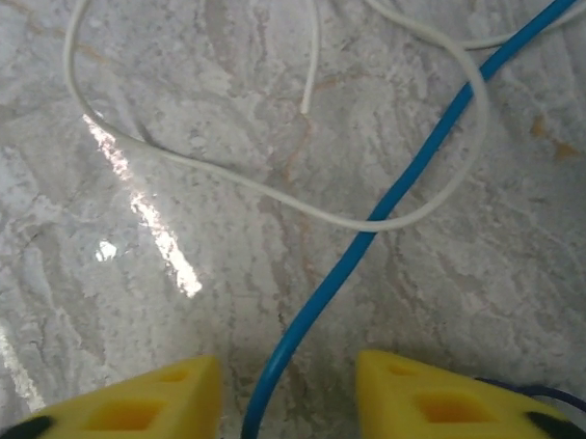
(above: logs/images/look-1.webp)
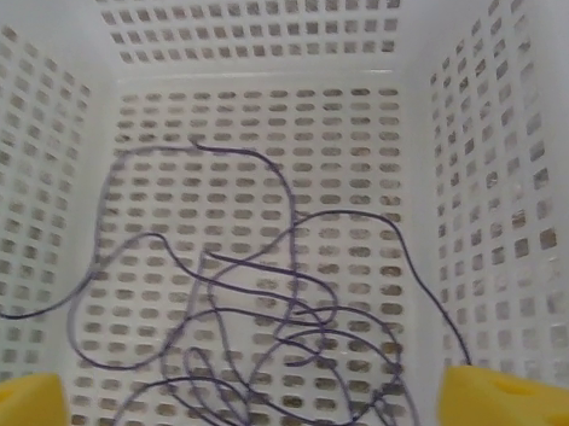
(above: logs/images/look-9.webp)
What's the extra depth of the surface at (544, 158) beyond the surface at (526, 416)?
Just about 3.4 inches.
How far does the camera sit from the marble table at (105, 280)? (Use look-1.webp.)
About 3.9 inches from the camera.
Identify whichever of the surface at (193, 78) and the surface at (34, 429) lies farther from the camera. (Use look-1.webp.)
It's the surface at (193, 78).
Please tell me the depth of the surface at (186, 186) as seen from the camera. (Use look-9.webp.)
The depth is 10.6 inches.
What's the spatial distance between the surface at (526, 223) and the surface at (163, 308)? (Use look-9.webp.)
Roughly 6.9 inches in a straight line.
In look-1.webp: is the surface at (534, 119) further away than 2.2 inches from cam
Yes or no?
Yes
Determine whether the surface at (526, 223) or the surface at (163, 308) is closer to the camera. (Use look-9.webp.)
That would be the surface at (526, 223).
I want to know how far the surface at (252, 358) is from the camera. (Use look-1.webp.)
That's 3.8 inches.
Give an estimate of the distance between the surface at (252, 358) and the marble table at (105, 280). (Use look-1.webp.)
Straight line: 1.6 inches.
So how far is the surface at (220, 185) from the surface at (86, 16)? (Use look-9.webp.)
That's roughly 4.8 inches.
